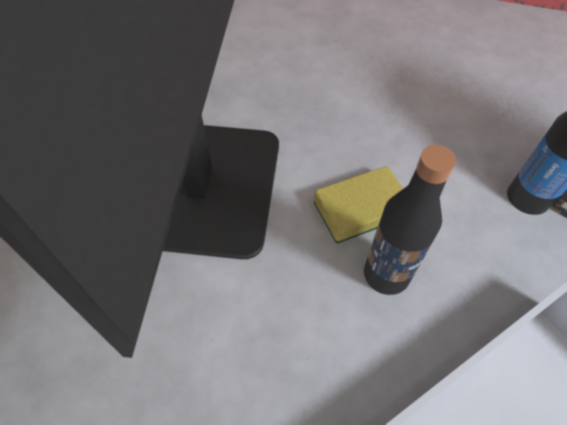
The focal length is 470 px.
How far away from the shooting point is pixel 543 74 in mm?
801

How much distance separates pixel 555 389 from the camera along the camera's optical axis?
51.8 centimetres

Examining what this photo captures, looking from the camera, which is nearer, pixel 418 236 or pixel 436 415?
pixel 418 236

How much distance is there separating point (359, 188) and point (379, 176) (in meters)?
0.04

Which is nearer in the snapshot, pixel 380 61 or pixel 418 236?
pixel 418 236

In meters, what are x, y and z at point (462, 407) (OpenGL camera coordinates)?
(0.194, -0.212, -0.508)

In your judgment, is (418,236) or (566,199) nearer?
(418,236)

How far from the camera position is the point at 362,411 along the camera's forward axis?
1.668 ft

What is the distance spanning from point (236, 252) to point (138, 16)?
12.98 inches

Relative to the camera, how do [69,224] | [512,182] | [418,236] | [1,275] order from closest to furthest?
[69,224], [418,236], [1,275], [512,182]

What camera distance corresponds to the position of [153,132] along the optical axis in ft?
1.28

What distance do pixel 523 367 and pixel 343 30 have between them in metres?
0.63

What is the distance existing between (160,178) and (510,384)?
1.438 ft

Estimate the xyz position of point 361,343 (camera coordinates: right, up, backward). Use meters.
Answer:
(0.091, -0.153, -0.549)

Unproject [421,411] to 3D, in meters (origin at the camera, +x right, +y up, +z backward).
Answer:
(0.149, -0.215, -0.506)

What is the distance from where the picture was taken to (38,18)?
0.727 feet

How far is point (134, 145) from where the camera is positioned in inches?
13.89

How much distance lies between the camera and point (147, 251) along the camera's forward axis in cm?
40.4

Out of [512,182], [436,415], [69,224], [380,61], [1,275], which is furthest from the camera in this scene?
[380,61]

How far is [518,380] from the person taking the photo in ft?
1.72

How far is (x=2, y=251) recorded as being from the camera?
61.1cm

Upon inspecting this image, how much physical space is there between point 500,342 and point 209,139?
0.47m

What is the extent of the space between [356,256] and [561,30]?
0.63 meters
